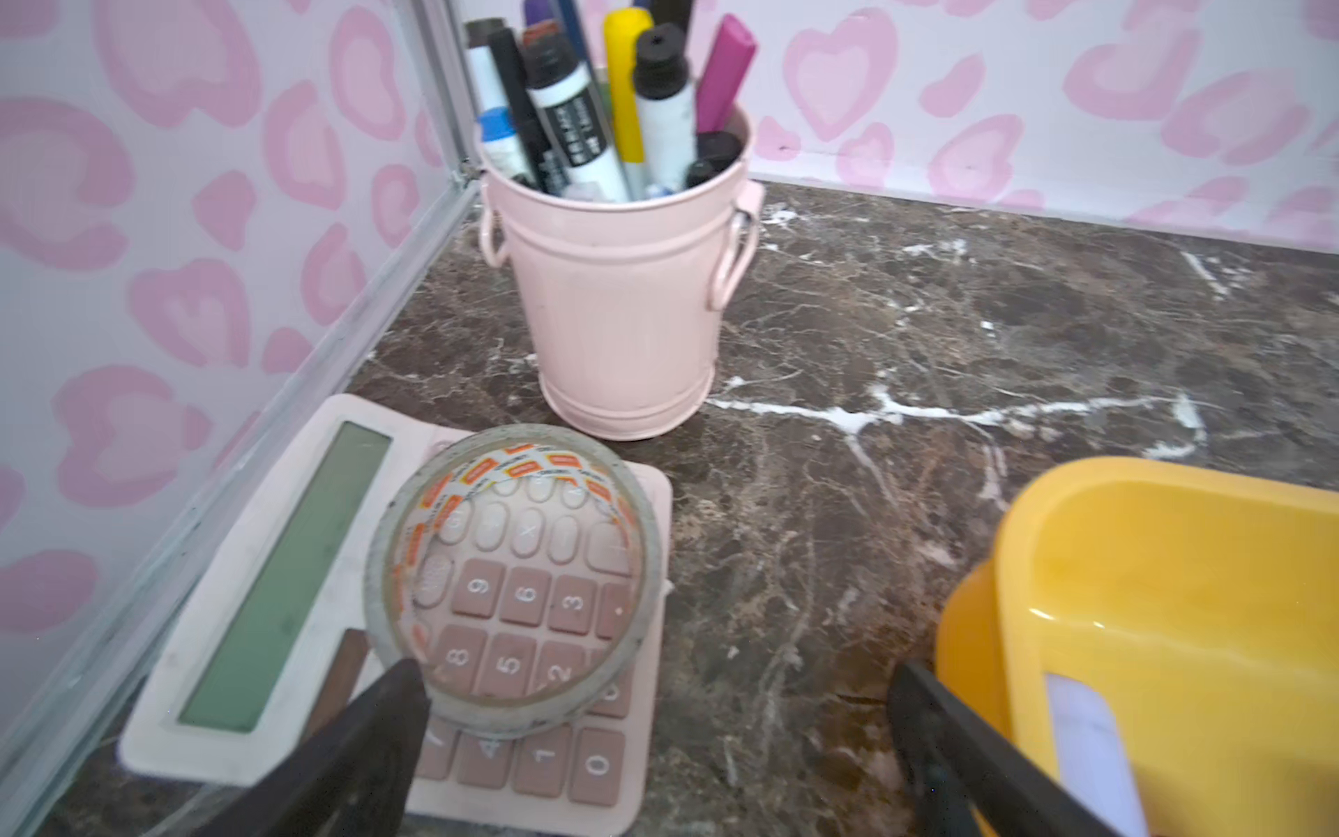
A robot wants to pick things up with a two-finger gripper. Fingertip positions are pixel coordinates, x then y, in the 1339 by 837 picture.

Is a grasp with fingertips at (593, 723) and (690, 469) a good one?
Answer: No

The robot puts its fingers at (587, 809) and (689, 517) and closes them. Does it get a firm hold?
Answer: No

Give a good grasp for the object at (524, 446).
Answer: [[591, 540], [668, 506]]

